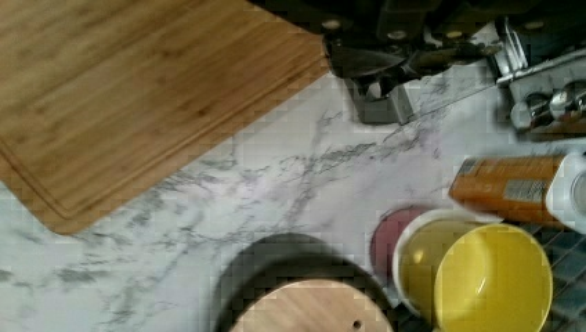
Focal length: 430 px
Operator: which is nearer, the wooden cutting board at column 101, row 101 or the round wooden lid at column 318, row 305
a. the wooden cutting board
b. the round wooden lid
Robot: b
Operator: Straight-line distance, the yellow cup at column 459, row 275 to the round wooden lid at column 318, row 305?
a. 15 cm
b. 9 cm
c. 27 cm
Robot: a
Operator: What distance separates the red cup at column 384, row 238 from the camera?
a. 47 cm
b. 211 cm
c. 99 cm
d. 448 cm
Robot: a
